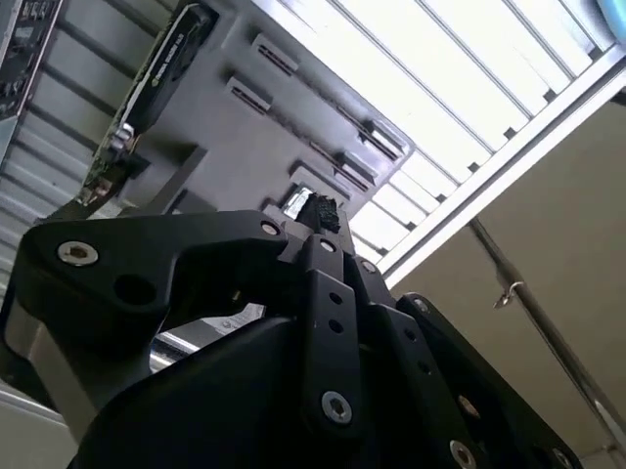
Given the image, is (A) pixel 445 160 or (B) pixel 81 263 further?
(A) pixel 445 160

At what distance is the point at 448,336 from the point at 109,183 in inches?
11.15

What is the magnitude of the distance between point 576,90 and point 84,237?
0.375 meters

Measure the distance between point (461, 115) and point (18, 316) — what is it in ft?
1.101

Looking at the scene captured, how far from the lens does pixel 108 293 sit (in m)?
0.065

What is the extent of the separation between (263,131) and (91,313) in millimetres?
282

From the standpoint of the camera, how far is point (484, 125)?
0.332 m

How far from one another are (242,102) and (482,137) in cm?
20.9

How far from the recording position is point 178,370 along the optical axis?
6.5 centimetres

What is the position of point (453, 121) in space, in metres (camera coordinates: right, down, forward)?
(0.121, -0.096, 0.330)

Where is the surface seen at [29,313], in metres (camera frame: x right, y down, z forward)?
(-0.050, 0.014, 0.067)

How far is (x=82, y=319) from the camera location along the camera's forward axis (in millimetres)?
64

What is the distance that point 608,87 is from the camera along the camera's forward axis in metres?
0.312

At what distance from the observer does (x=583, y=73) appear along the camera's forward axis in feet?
1.013

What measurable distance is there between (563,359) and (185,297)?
468 millimetres

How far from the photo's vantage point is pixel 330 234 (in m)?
0.135

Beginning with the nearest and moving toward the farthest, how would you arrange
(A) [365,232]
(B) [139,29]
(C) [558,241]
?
(B) [139,29] → (A) [365,232] → (C) [558,241]

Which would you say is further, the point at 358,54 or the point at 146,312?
the point at 358,54

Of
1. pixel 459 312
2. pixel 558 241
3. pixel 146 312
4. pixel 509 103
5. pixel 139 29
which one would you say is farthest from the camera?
pixel 459 312

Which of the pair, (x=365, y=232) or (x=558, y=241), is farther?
(x=558, y=241)

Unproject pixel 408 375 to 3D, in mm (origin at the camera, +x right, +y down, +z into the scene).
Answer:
(19, 28, 76)

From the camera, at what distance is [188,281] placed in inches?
3.63

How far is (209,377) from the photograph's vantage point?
0.065m
